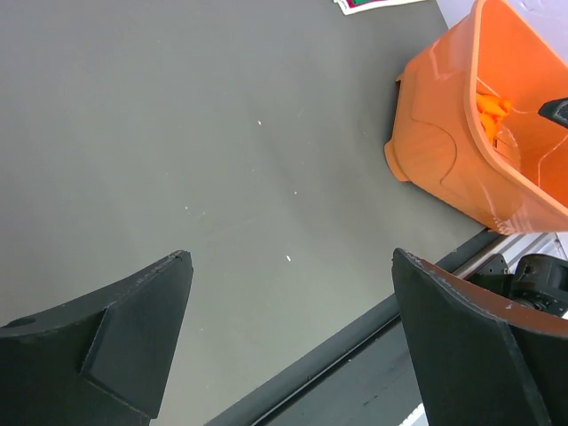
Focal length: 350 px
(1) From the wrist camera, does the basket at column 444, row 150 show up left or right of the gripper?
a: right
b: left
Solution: a: right
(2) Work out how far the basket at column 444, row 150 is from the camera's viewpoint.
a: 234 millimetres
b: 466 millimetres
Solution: b: 466 millimetres
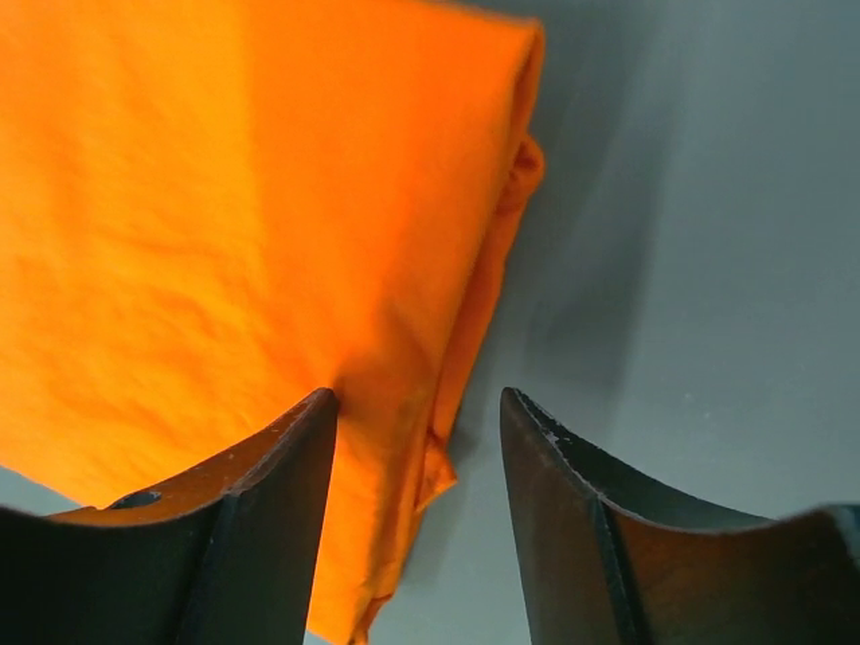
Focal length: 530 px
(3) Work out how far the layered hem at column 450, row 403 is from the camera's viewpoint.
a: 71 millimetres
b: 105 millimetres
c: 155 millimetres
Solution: c: 155 millimetres
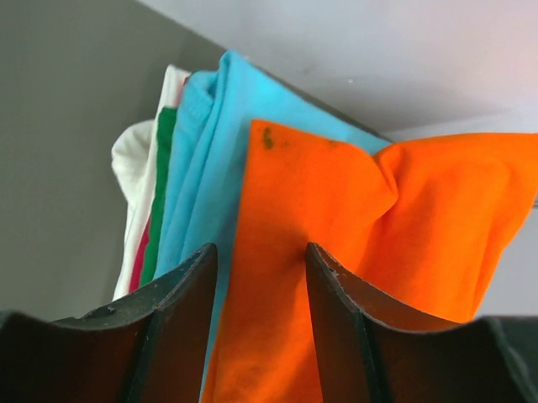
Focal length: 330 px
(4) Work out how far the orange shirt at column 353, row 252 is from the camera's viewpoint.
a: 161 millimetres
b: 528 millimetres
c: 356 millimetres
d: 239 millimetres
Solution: a: 161 millimetres
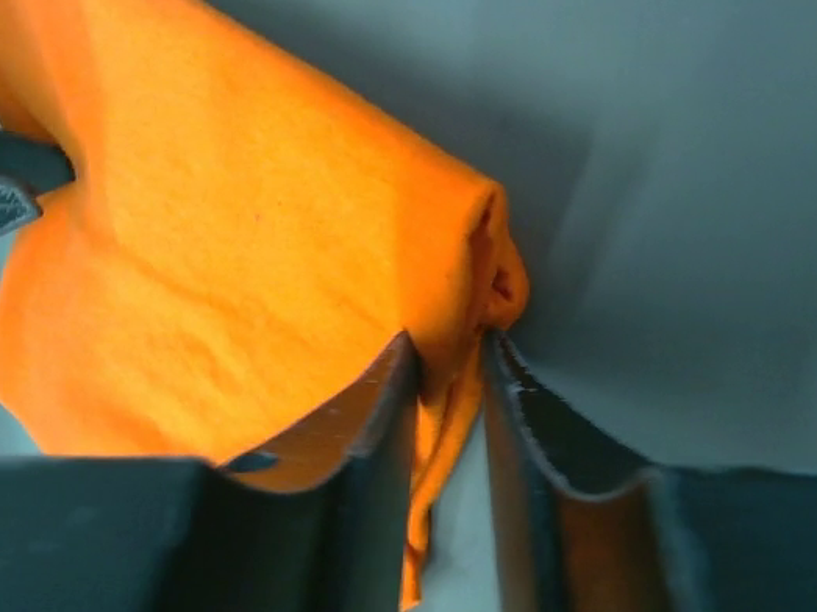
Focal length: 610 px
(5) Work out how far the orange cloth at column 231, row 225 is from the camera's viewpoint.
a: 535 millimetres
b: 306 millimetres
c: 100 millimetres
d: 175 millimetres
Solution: d: 175 millimetres
